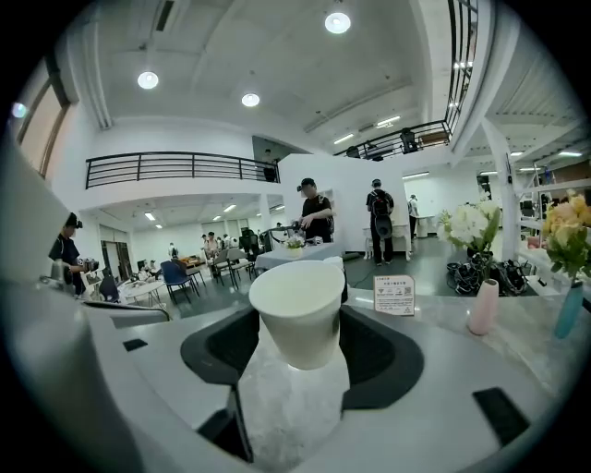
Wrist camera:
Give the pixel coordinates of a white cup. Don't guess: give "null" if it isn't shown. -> (x=298, y=297)
